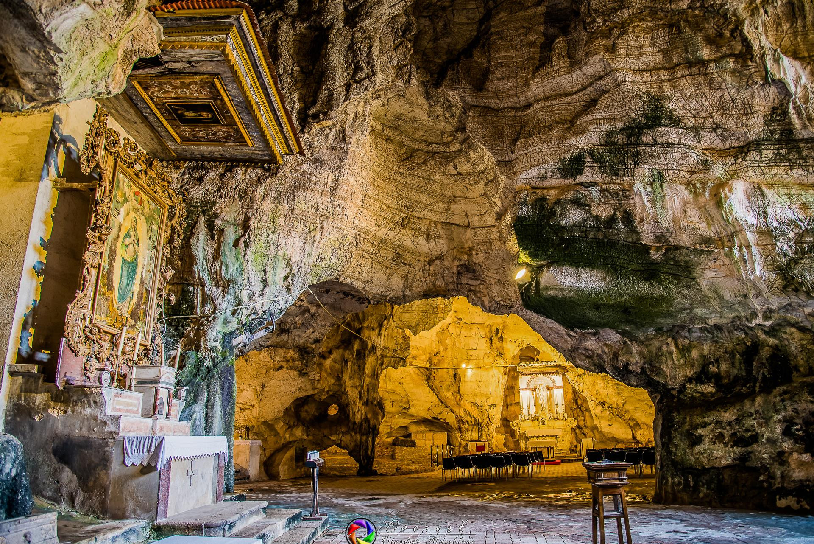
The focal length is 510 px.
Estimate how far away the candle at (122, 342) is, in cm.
611.3
